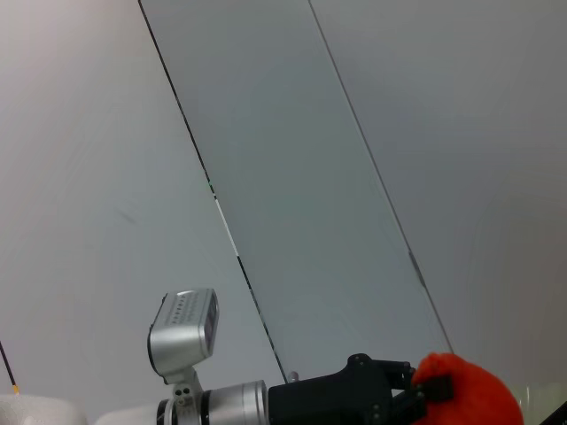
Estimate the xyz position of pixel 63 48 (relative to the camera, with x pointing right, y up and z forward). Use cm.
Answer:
(-36.8, 27.0, 88.2)

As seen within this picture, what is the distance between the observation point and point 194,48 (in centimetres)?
89.8

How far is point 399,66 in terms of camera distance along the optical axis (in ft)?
1.96

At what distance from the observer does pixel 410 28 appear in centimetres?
57.0

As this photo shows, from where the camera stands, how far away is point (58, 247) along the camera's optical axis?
0.82 meters

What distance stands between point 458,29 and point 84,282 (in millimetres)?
635

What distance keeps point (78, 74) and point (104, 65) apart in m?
0.05

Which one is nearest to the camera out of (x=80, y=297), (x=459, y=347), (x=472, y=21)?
(x=472, y=21)

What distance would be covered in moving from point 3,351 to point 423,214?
0.60 metres

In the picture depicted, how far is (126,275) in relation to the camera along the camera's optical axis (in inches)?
34.08

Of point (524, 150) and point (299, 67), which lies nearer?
point (524, 150)

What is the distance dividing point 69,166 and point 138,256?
17.8cm

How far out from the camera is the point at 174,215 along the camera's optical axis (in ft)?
3.05

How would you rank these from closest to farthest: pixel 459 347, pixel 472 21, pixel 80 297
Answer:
1. pixel 472 21
2. pixel 459 347
3. pixel 80 297

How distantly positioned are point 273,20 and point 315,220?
285 millimetres

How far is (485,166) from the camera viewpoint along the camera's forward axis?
21.75 inches

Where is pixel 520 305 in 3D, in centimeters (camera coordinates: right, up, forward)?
(24.2, -9.7, 56.8)

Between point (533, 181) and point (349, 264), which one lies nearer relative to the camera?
point (533, 181)

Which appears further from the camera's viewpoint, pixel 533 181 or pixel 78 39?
pixel 78 39

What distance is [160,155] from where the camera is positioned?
3.069 feet

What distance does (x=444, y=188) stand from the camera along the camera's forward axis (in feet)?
1.97

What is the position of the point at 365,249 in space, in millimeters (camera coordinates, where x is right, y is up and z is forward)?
(103, -48, 727)

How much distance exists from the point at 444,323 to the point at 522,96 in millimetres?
290
